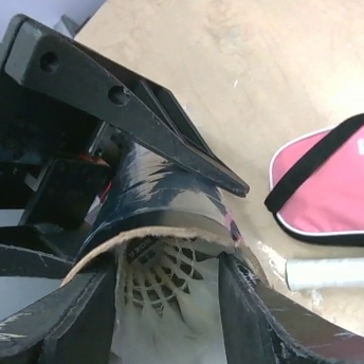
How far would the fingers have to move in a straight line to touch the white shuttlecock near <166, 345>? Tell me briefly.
The white shuttlecock near <166, 345> sits 3.3 centimetres from the gripper's fingertips.
